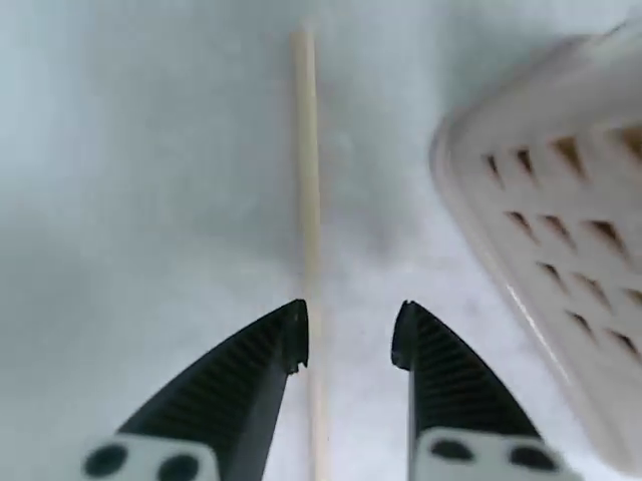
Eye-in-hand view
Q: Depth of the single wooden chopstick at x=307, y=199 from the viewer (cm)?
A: 15.2 centimetres
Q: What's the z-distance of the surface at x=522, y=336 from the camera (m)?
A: 0.165 metres
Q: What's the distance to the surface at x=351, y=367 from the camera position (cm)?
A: 15.9 centimetres
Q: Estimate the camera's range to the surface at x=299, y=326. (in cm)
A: 12.4 centimetres
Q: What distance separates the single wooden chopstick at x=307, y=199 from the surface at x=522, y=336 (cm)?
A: 9.2 centimetres
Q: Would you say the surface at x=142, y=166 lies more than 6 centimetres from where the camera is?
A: yep
